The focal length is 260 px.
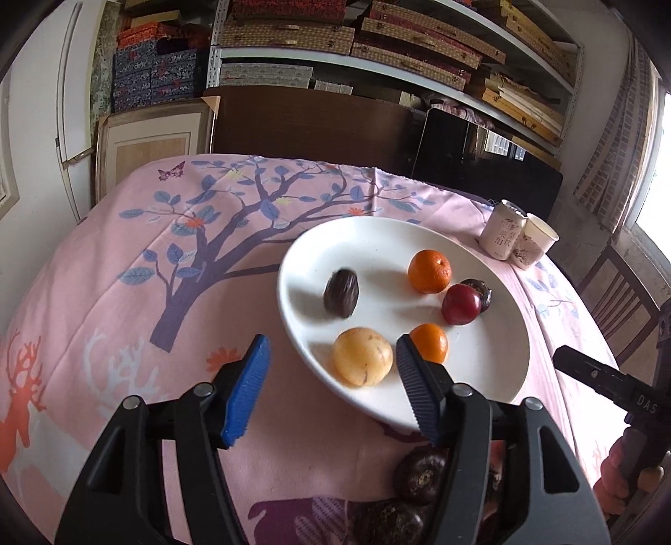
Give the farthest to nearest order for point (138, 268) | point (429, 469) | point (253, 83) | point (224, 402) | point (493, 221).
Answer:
point (253, 83) > point (493, 221) > point (138, 268) > point (429, 469) > point (224, 402)

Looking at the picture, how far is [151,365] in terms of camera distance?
6.07 inches

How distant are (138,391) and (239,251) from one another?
0.577ft

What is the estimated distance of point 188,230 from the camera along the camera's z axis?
0.911ft

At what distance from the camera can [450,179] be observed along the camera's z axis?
101.8 cm

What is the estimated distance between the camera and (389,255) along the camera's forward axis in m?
0.302

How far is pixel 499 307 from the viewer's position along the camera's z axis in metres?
0.248

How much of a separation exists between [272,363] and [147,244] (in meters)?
0.208

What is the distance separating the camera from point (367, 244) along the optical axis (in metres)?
0.301

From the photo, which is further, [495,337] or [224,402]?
[495,337]

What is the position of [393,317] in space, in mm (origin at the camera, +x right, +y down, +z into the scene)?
(57, 39, 234)

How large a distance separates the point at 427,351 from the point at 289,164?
42.6 centimetres

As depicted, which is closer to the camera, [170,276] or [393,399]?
[393,399]

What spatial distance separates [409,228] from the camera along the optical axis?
0.317m

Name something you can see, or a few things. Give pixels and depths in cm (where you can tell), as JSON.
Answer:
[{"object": "wooden chair", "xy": [617, 302]}, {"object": "dark brown passion fruit", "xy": [341, 293], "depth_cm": 20.3}, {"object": "red plum", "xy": [460, 304], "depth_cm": 21.8}, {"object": "white oval plate", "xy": [378, 239], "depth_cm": 30.9}, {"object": "yellow fruit", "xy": [363, 356], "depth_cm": 15.8}]

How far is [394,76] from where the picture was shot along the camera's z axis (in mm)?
816

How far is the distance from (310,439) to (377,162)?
1.096 meters

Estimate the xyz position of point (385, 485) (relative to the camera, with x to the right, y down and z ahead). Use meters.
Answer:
(0.036, 0.139, 0.127)
